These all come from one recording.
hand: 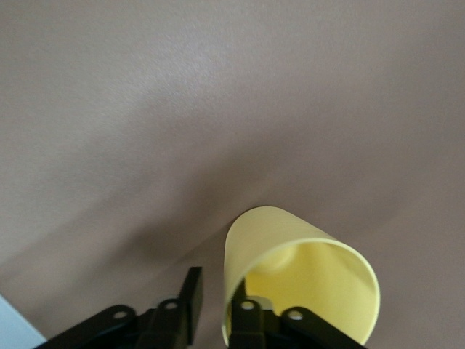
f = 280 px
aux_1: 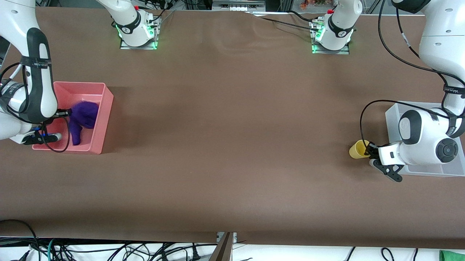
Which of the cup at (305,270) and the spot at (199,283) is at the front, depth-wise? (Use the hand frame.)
The spot at (199,283).
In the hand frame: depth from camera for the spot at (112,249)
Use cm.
Approximately 18.9 centimeters.
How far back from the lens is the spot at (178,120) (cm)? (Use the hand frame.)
Approximately 17.8 centimeters.
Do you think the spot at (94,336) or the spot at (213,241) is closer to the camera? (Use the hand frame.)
The spot at (94,336).
